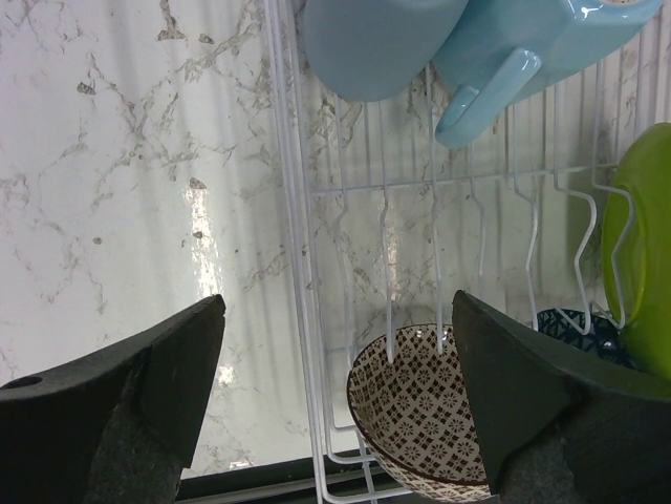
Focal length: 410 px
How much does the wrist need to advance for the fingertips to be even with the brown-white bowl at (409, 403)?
About 1.9 cm along the axis.
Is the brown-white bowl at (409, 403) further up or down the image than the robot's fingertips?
In the image, the brown-white bowl at (409, 403) appears further down.
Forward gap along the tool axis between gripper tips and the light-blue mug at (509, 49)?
Approximately 10.8 cm.
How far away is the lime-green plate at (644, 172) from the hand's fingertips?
About 19.0 cm from the lime-green plate at (644, 172).
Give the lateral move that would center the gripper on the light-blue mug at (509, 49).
Roughly 7.8 cm right.
